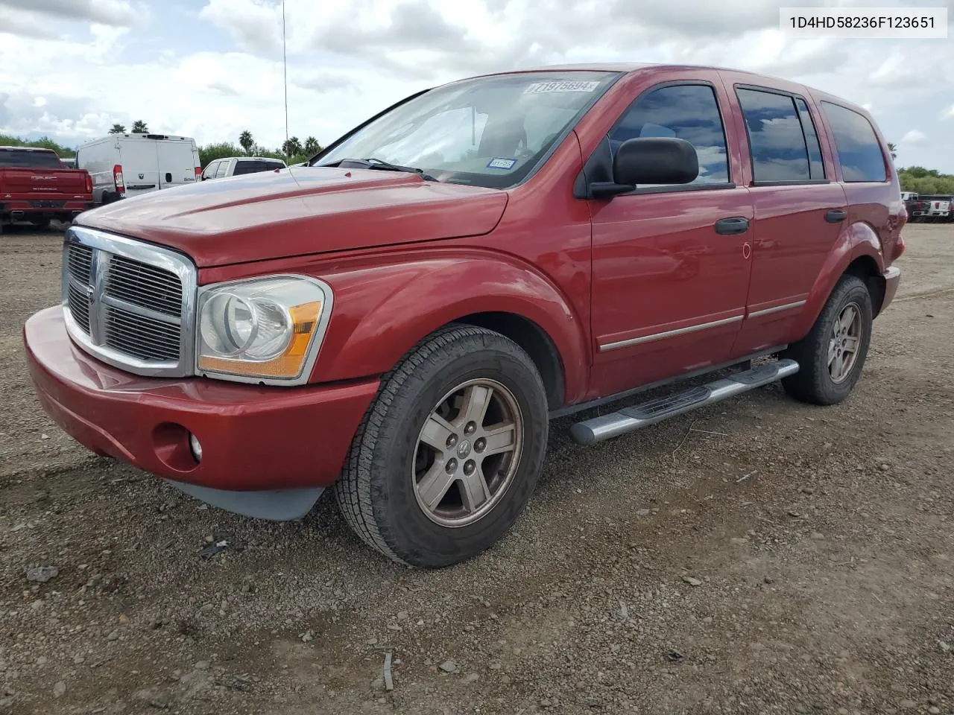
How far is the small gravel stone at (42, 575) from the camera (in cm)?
240.0
